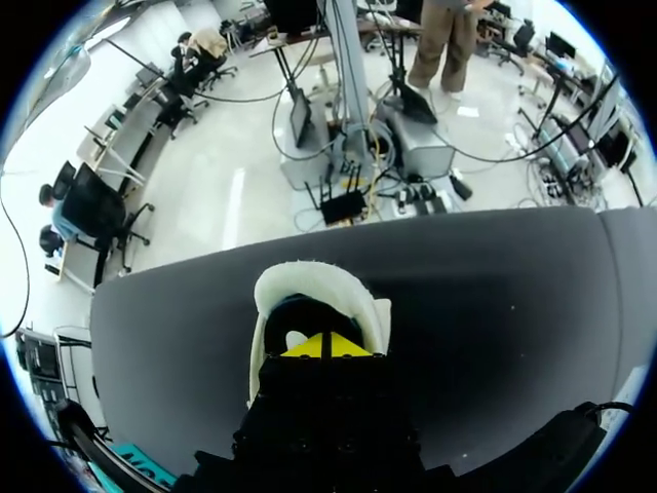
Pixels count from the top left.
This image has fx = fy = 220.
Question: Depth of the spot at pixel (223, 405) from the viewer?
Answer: 18.2 cm

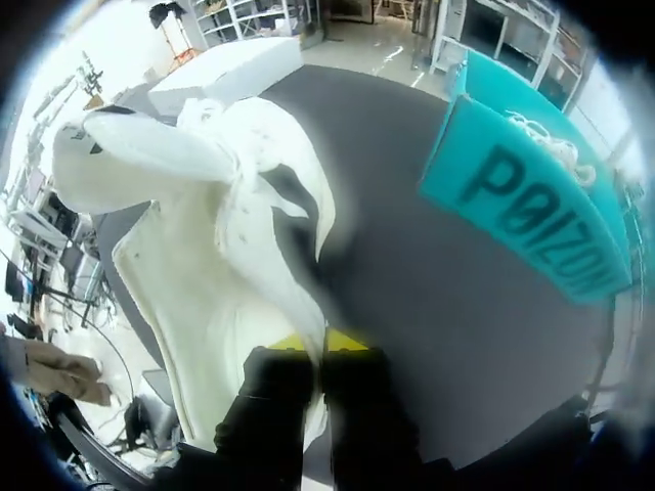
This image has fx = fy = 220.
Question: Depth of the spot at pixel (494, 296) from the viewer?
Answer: 20.6 cm

